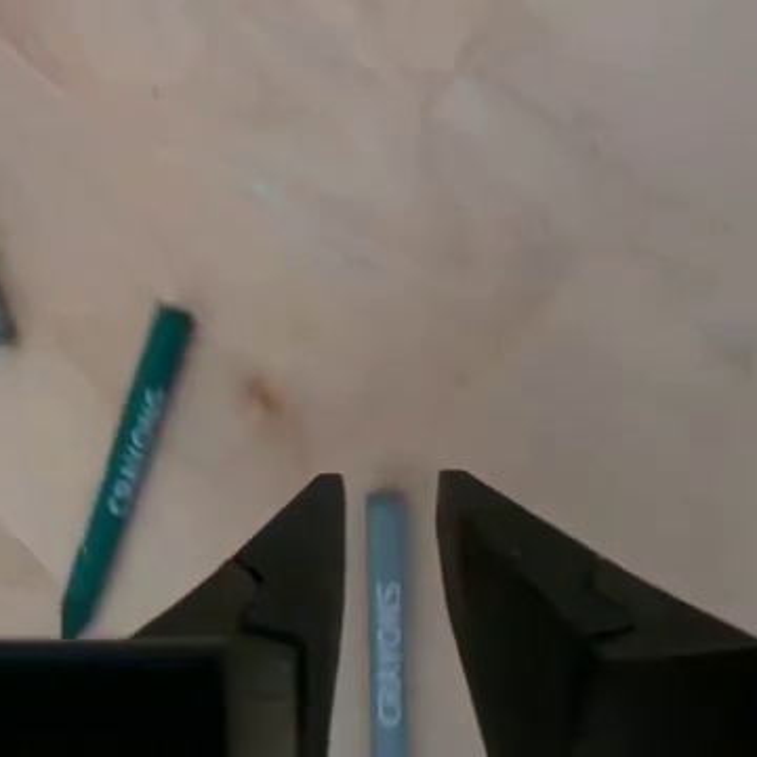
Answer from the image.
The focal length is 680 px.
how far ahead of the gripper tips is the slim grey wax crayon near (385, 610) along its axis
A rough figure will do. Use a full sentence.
Counting only the direction the gripper points, the slim grey wax crayon near (385, 610) is ahead of the jaw tips by 3 centimeters.

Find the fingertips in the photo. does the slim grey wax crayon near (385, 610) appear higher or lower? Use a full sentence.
In the photo, the slim grey wax crayon near (385, 610) appears lower than the fingertips.

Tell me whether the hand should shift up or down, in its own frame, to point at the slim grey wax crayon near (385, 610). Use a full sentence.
For pointing at the slim grey wax crayon near (385, 610), the required vertical shift in the end effector's frame is down.

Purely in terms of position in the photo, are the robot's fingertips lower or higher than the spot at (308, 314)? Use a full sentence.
In the photo, the robot's fingertips appear lower than the spot at (308, 314).

